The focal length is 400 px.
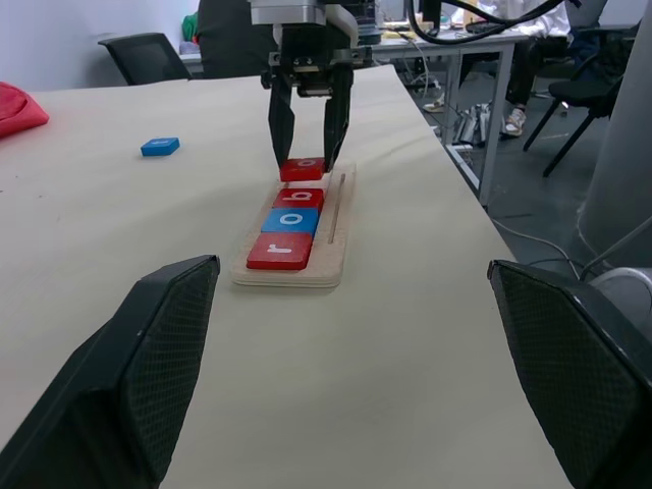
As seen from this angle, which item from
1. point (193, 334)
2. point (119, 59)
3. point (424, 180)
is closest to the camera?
point (193, 334)

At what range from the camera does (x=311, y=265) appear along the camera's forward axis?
0.692 feet

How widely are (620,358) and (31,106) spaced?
2.134 feet

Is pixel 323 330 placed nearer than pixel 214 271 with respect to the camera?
No

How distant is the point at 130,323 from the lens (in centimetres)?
6.5

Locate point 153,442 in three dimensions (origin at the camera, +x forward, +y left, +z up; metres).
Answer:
(0.064, 0.028, -0.032)

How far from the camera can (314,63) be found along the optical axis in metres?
0.27

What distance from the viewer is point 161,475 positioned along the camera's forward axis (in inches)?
2.66

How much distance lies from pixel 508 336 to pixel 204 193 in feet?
0.88

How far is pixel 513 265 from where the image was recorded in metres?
0.09

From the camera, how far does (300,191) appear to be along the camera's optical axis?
0.28 m

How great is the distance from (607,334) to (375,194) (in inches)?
9.40

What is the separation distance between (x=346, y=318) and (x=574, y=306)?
0.12 m

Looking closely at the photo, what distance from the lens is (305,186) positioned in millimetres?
294

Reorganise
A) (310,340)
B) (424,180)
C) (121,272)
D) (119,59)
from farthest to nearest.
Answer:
1. (119,59)
2. (424,180)
3. (121,272)
4. (310,340)

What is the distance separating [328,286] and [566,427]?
0.464ft

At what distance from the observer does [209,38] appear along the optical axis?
3.165ft

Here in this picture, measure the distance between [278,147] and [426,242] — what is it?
5.02 inches

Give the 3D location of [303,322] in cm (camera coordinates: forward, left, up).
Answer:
(18.6, 1.0, -3.6)

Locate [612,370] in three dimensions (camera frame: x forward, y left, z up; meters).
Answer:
(0.060, -0.044, -0.019)

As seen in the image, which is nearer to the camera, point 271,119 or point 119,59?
point 271,119

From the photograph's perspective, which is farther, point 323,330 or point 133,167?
point 133,167

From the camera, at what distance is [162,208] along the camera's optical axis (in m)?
0.29
